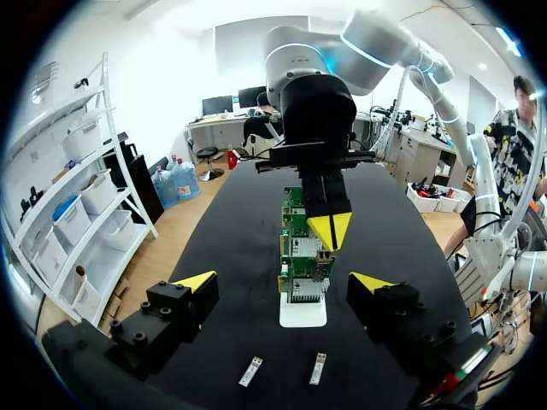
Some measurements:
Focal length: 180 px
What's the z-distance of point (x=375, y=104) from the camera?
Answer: 233.7 centimeters
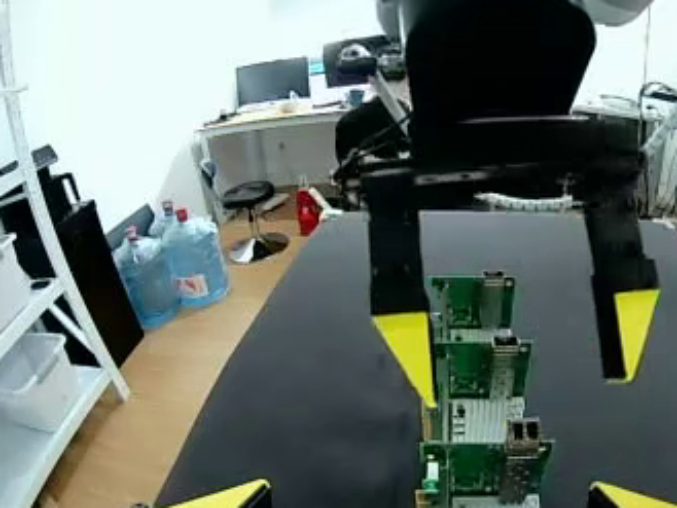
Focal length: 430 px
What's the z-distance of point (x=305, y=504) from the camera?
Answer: 31.3 centimeters
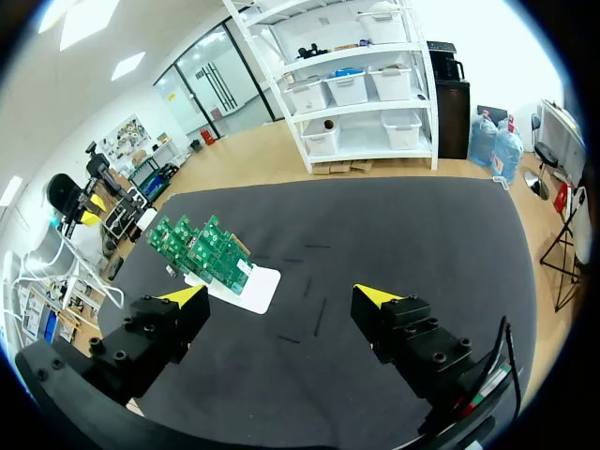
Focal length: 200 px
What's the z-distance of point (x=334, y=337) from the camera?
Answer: 22.0 centimeters
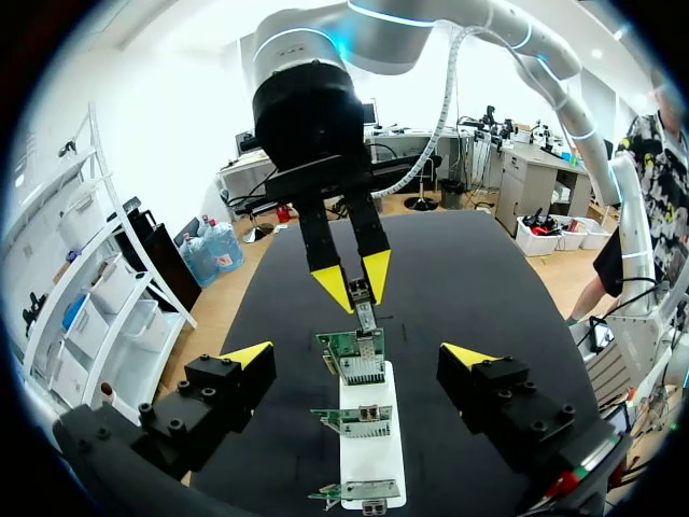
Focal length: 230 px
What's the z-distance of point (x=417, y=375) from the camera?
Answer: 30.3 centimeters
